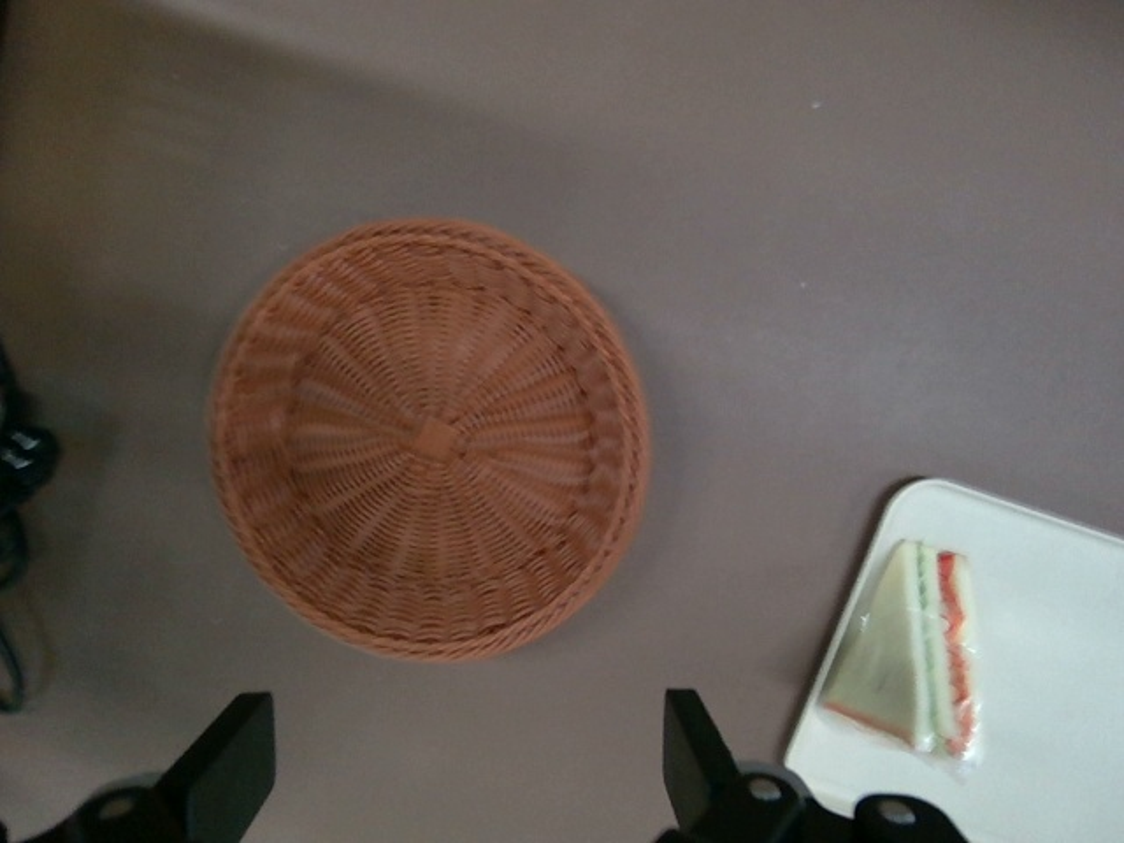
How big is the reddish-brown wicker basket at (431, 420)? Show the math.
Physical span ≈ 29.3 cm
Opposite edges: (430, 220), (430, 659)
Span in the image = 659 - 220 = 439 px
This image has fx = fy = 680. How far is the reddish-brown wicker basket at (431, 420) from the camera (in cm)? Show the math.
Depth = focal length × physical span / span in the image = 680 × 29.3 / 439 = 45.4 cm
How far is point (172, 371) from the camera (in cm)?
50.5
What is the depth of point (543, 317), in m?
0.461
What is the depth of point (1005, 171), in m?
0.465
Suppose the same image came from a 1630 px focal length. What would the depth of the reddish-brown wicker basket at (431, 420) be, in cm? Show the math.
Depth = focal length × physical span / span in the image = 1630 × 29.3 / 439 = 108.8 cm
